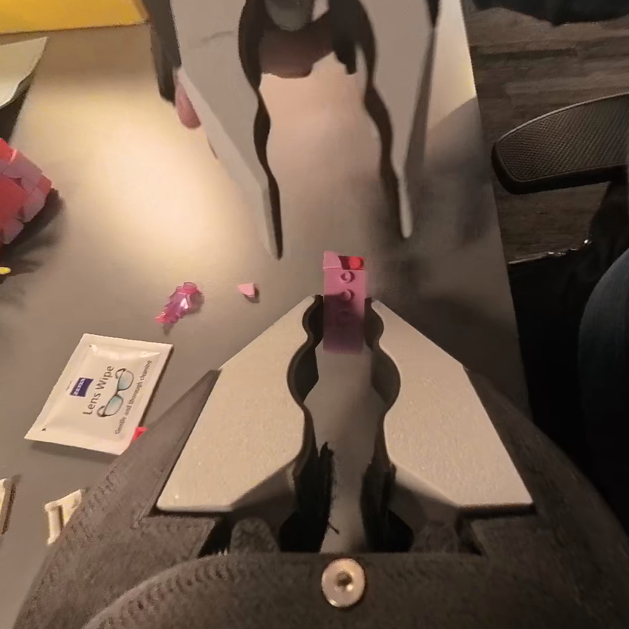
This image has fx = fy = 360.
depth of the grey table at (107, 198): 257 millimeters
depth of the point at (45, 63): 364 millimeters
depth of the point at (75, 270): 227 millimeters
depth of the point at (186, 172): 258 millimeters
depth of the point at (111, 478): 70 millimeters
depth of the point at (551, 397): 227 millimeters
